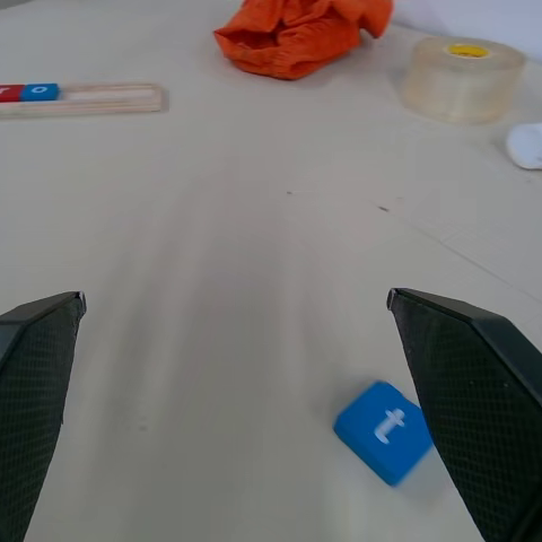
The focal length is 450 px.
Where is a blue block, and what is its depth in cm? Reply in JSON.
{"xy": [38, 90], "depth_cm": 40.1}
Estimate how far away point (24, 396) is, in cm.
7.0
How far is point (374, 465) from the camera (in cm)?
16.3
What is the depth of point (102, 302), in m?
0.227
